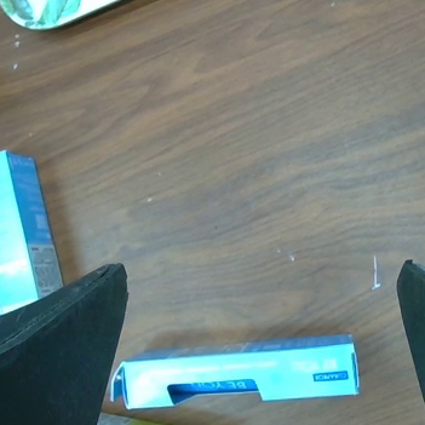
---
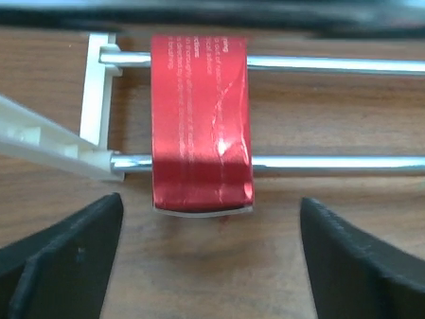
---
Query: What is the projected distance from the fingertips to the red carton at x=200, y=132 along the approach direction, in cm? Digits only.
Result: 1.9
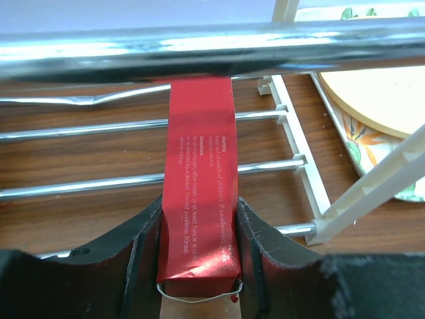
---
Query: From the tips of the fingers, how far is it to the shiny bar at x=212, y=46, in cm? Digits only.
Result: 9.2
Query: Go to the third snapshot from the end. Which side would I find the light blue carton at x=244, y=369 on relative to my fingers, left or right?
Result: left
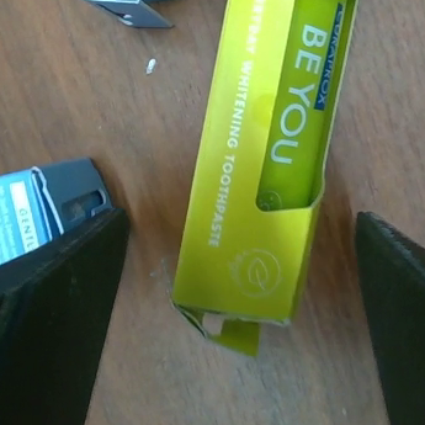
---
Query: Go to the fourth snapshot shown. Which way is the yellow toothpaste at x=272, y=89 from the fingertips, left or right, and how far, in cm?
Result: right 1.0
